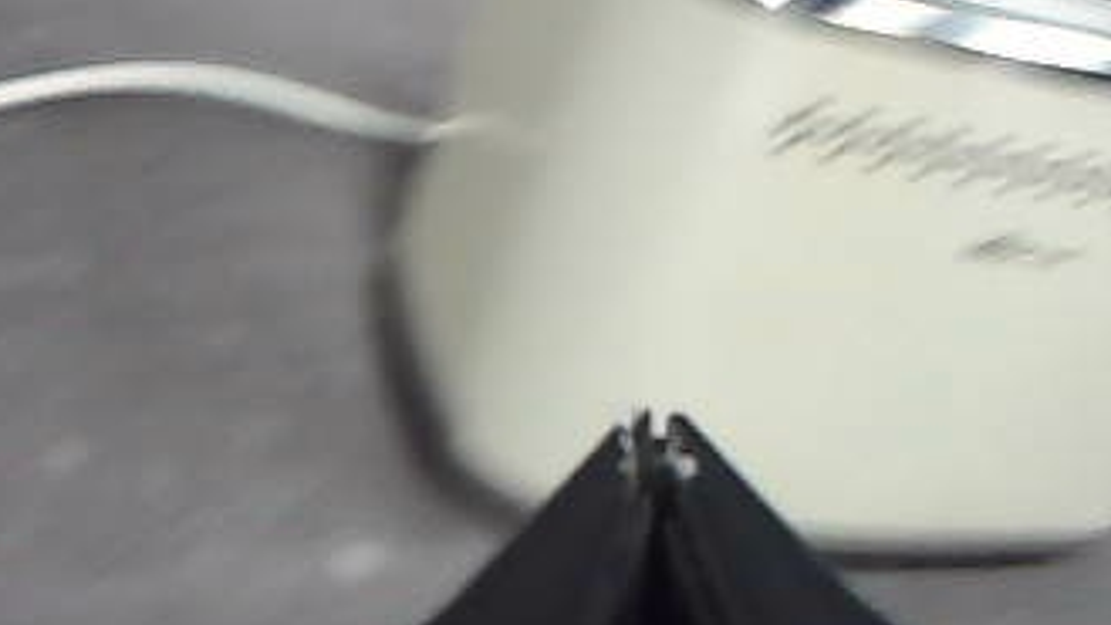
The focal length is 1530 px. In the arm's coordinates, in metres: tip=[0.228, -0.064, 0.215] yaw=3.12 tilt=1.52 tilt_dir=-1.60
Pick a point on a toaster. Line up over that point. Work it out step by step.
Toaster: at (856, 153)
Spot straight below the gripper: below the image
Offset right in the image ≈ 0.067 m
Offset up in the image ≈ 0.229 m
Image right, in the arm's axes = (cos(yaw), sin(yaw)) = (cos(3.12), sin(3.12)) = (-1.000, 0.022)
Image up, in the arm's axes = (-sin(yaw), cos(yaw)) = (-0.022, -1.000)
Move = offset right × image right + offset up × image up = 0.067 × (-1.000, 0.022) + 0.229 × (-0.022, -1.000) = (-0.072, -0.228) m
Goal = tip + move = (0.228, -0.064) + (-0.072, -0.228) = (0.156, -0.292) m
Distance to move = √((-0.072)² + (-0.228)²) = 0.239 m
Already lined up (within 0.02 m)? 0.239 ≥ 0.02, so no
